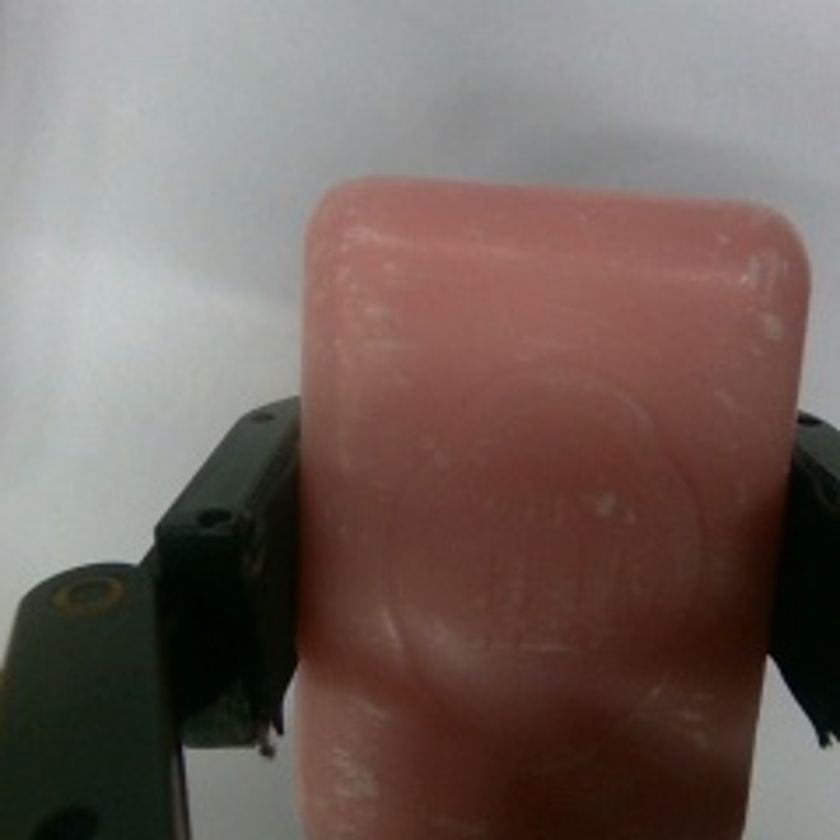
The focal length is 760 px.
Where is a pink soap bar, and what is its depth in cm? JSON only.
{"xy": [554, 330], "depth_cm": 6.1}
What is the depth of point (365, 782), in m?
0.069
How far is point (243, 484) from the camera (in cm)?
7.4
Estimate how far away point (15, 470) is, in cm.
15.9
